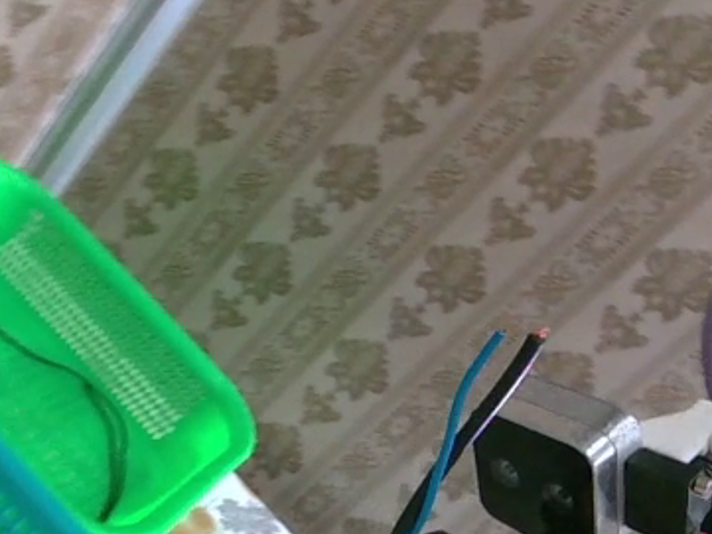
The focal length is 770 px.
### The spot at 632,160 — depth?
Close to 69.7 centimeters.

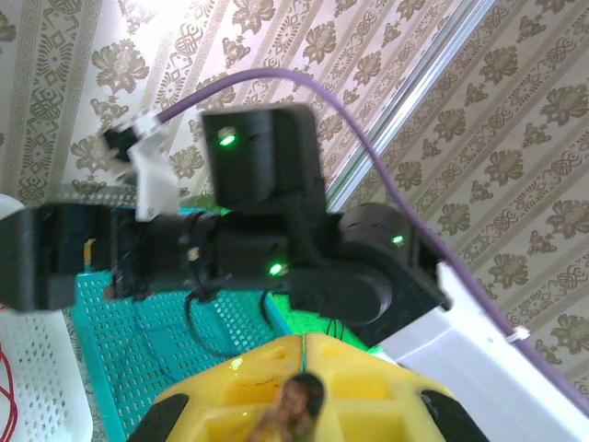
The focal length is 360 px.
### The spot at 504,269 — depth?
Close to 67.3 centimeters.

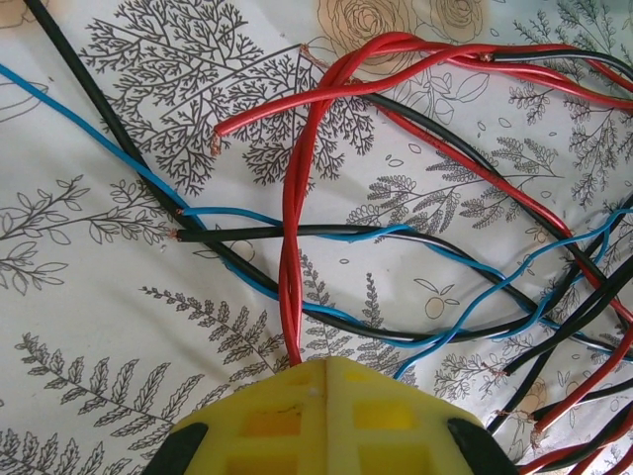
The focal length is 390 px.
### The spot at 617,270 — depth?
Close to 16.4 centimeters.

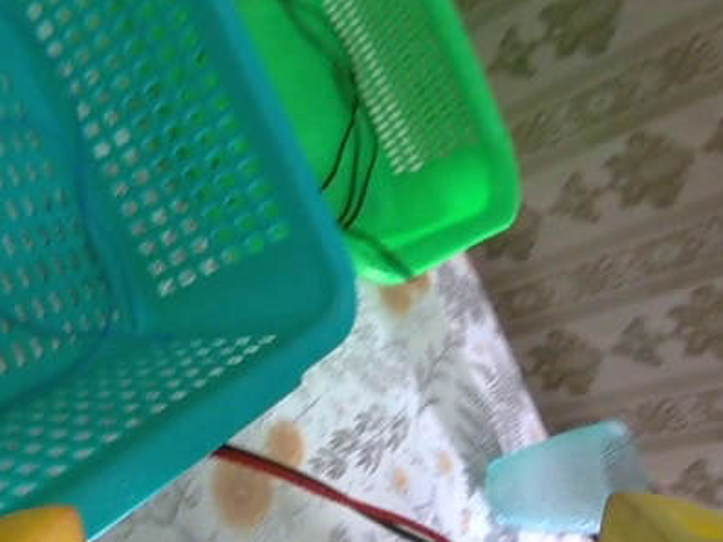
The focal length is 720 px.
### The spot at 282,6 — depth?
Close to 53.5 centimeters.

